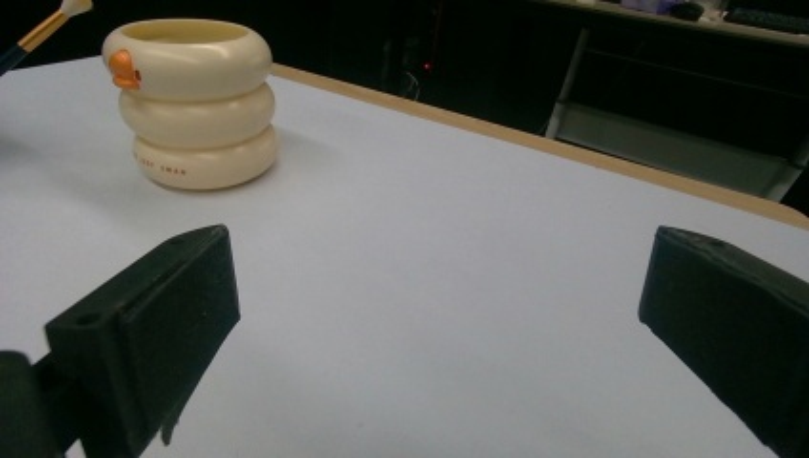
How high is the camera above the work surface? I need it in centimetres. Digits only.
16.4
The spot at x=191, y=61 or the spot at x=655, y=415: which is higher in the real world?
spot at x=191, y=61
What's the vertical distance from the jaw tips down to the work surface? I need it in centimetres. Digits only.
9.2
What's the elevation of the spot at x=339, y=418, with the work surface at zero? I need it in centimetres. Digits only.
0.0
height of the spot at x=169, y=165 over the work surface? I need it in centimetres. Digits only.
2.3
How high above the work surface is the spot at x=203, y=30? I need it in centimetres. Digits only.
9.0
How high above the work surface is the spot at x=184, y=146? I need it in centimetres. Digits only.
3.7
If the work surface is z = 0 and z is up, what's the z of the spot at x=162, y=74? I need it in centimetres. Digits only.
8.4
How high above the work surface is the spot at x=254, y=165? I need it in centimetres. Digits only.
1.6
